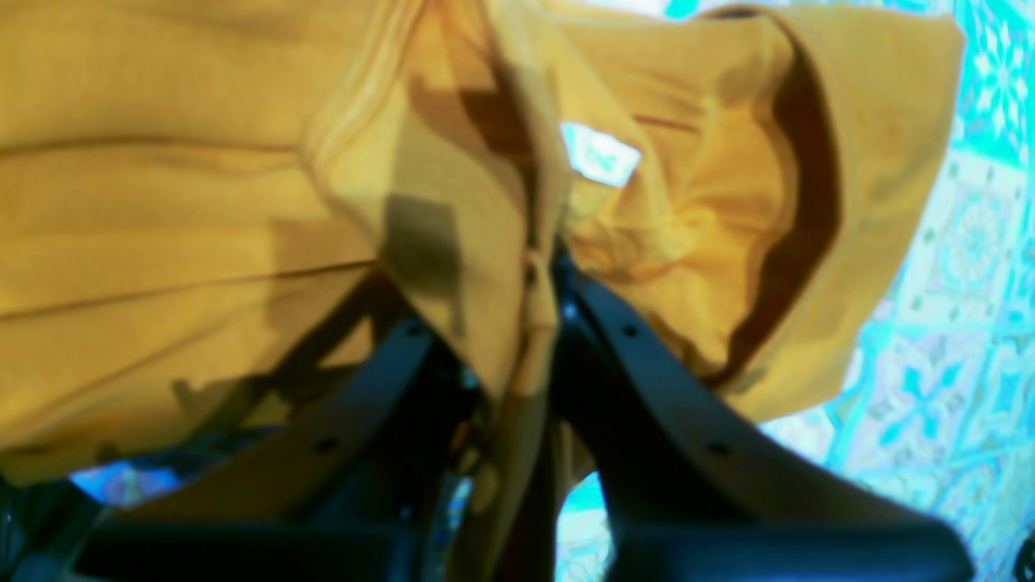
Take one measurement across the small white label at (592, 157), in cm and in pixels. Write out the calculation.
True size ≈ 1.5 cm
Edges: (584, 175), (605, 132)
Apparent size = sqrt((605 - 584)^2 + (175 - 132)^2) = 48 px
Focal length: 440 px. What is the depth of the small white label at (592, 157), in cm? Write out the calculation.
Depth = focal length * true size / apparent size = 440 * 1.5 / 48 = 13.8 cm
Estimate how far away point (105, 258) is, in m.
0.116
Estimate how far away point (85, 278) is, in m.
0.115
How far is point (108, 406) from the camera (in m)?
0.118
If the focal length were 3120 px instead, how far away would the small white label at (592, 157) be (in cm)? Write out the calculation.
Depth = focal length * true size / apparent size = 3120 * 1.5 / 48 = 97.5 cm
